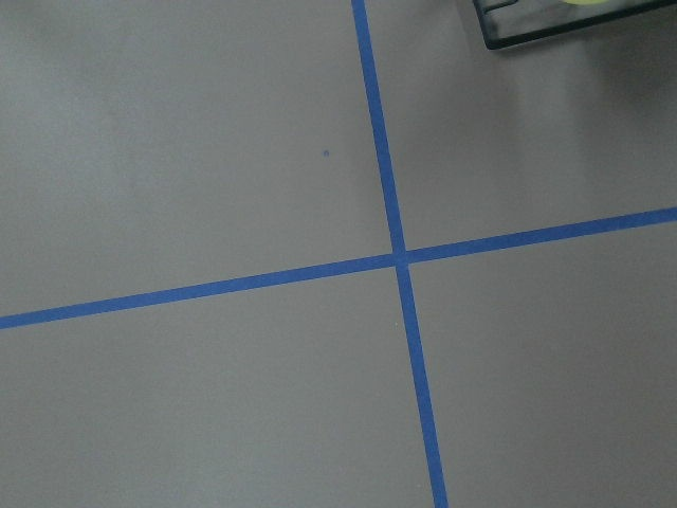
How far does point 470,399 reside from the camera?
1.212ft

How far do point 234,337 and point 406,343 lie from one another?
13.6cm

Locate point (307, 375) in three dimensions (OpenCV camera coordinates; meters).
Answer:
(-0.024, 0.093, 0.384)

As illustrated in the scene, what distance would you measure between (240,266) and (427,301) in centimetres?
15.0

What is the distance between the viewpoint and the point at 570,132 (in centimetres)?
36.9

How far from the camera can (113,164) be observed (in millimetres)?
409

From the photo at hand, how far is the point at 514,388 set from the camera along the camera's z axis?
36.6 cm

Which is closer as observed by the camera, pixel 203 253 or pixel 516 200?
pixel 516 200

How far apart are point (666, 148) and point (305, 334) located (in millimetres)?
305

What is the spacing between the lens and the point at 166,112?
0.41 m

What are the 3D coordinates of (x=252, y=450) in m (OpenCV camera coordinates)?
(-0.068, 0.153, 0.386)

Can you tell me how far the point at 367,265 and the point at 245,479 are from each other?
0.19 meters

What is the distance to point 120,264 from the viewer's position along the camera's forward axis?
405 millimetres

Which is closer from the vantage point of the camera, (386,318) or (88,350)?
(386,318)

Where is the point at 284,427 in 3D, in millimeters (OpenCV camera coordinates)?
(-43, 134, 384)

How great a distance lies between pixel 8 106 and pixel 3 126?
1.8 cm

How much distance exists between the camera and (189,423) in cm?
39.2

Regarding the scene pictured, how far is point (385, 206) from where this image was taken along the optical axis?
383 millimetres

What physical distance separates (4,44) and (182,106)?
175 mm

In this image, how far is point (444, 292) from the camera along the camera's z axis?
0.38 metres

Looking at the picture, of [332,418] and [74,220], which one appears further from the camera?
[74,220]
